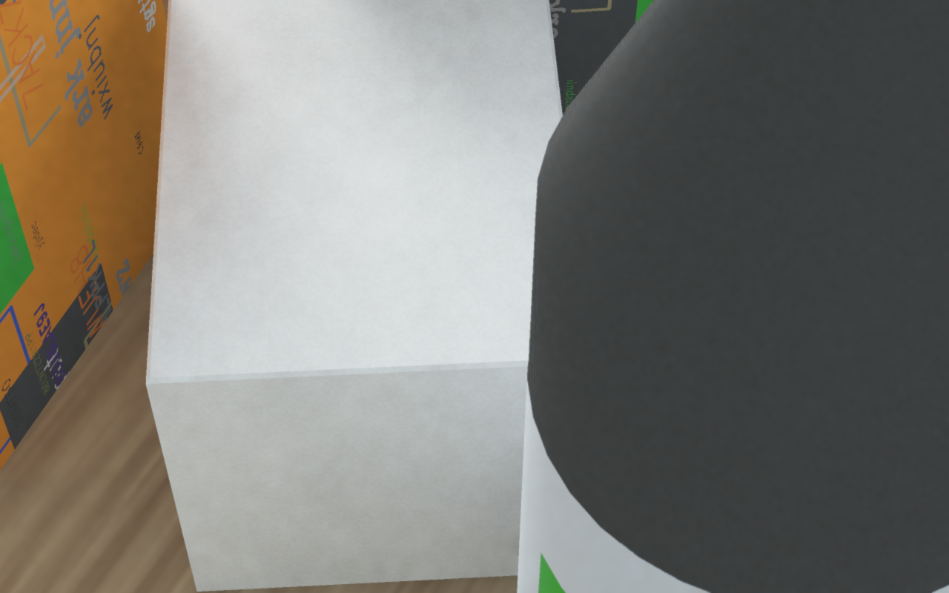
Determine the distance from the surface at (485, 474) to the box at (348, 284). -> ~5.1 cm
What distance separates the surface at (143, 365) from the surface at (565, 93)? -> Best guess: 12.8 cm.
What depth does the camera see the box at (348, 284) at? -> About 35.7 cm.
